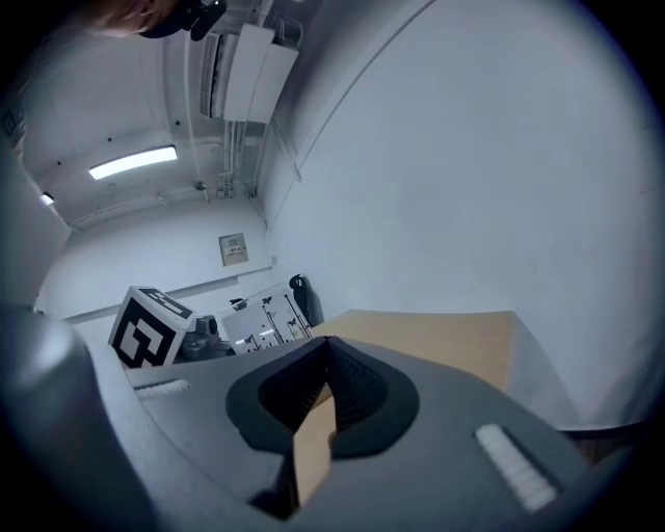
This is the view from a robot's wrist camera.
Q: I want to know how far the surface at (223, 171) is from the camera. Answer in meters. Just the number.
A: 2.029
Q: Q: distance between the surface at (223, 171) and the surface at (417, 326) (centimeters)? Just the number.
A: 301.4
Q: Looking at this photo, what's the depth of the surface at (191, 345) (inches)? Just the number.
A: 4.3
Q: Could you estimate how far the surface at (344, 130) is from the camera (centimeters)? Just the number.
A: 83.1
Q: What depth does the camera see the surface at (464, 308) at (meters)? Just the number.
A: 0.518
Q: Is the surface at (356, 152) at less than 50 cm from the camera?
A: No.
